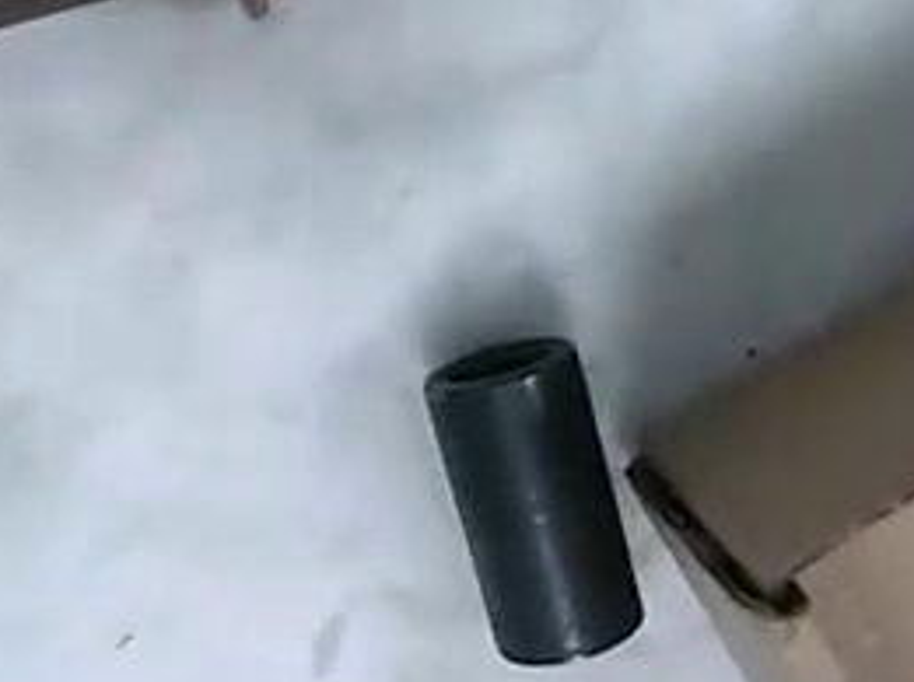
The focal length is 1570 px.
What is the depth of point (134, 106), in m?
0.166
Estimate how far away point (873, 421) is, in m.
0.159
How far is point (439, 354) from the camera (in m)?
0.179
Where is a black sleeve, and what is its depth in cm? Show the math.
Position in the image: (530, 505)
Endpoints: (494, 343), (575, 658)
Span in pixels = sqrt((575 - 494)^2 + (658 - 343)^2) = 325 px
Physical span: about 3.6 cm
Distance from the camera = focal length * physical span / span in pixels = 1570 * 3.6 / 325 = 17.4 cm
